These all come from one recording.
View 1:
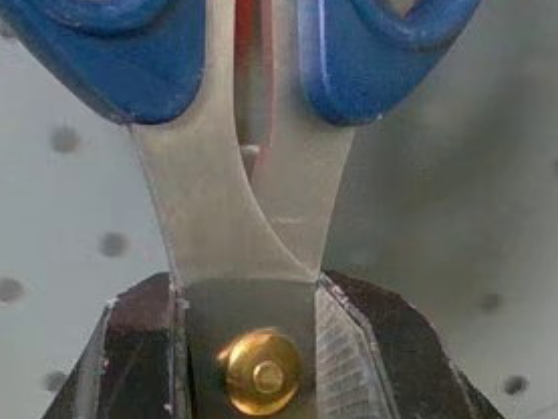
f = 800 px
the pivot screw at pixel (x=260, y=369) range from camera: 93 mm
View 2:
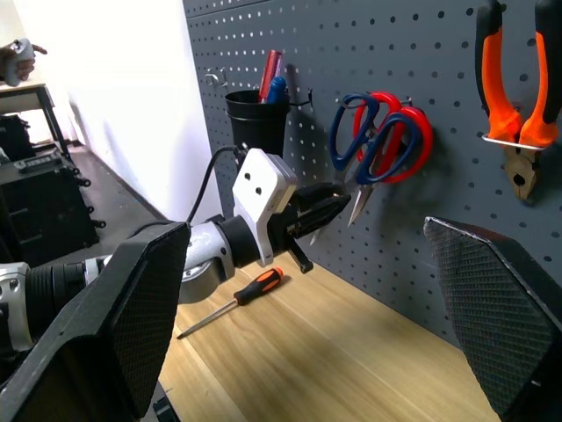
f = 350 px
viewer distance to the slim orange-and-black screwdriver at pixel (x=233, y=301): 524 mm
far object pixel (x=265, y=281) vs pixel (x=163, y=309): pixel (x=265, y=281)
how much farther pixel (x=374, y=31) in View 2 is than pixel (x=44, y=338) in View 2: 290 mm
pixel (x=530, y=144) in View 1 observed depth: 205 mm
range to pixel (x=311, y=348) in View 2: 436 mm
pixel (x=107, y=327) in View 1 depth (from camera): 80 mm
